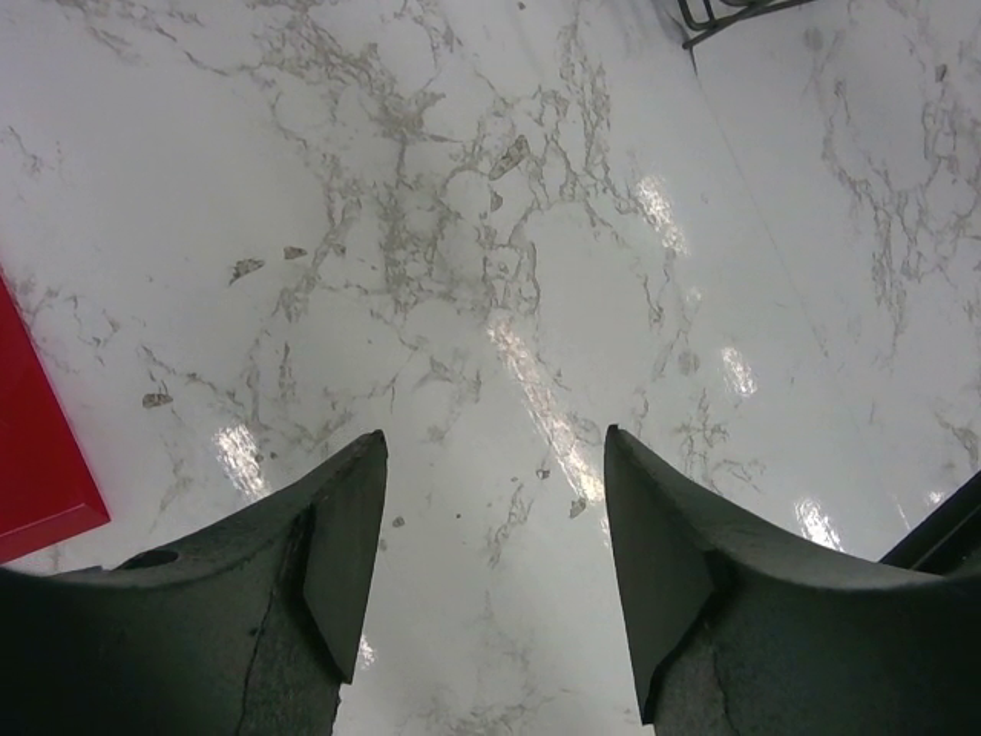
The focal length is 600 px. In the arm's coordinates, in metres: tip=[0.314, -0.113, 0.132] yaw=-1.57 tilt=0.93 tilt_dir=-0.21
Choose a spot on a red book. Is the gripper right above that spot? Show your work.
Red book: at (39, 446)
Where the gripper would land: (422, 418)
Offset right in the image ≈ -0.144 m
Offset up in the image ≈ -0.007 m
Image right, in the arm's axes = (cos(yaw), sin(yaw)) = (cos(-1.57), sin(-1.57)) = (0.001, -1.000)
Image up, in the arm's axes = (-sin(yaw), cos(yaw)) = (1.000, 0.001)
Move = offset right × image right + offset up × image up = -0.144 × (0.001, -1.000) + (-0.007) × (1.000, 0.001) = (-0.007, 0.144) m
Target = tip + move = (0.314, -0.113) + (-0.007, 0.144) = (0.307, 0.031) m
Distance to move = √((-0.007)² + 0.144²) = 0.144 m
Lined up (within 0.02 m)? 0.144 ≥ 0.02, so no
